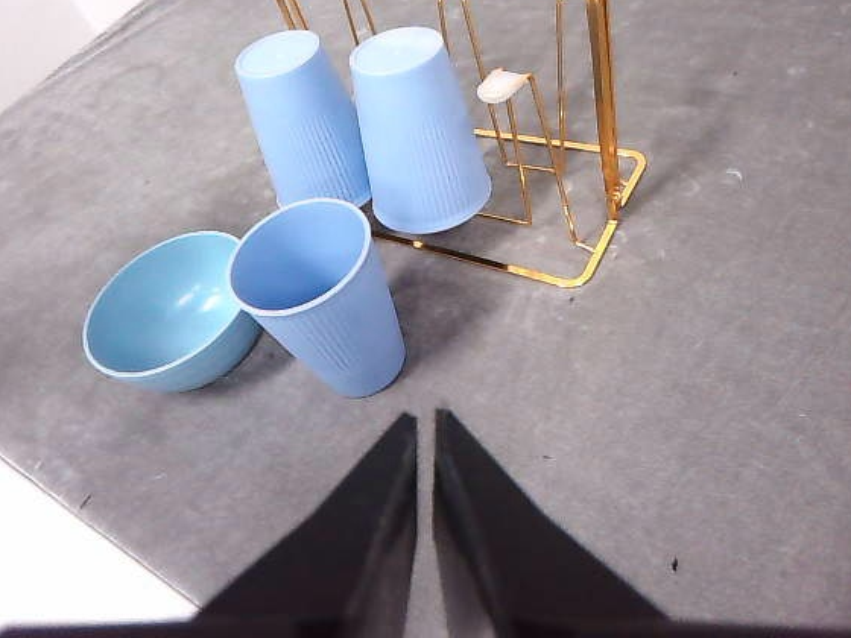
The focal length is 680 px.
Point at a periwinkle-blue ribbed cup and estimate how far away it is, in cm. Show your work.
Location: (307, 274)
Edge pixels: (284, 206), (344, 394)
Size in pixels = sqrt((344 - 284)^2 + (394 - 206)^2) = 197 px
Actual size ≈ 12.0 cm
Distance from the camera = focal length * actual size / size in pixels = 680 * 12.0 / 197 = 41.4 cm
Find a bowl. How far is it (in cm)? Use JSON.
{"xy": [164, 330], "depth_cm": 49.5}
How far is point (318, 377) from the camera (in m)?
0.448
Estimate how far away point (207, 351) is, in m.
0.418
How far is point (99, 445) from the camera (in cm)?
46.2
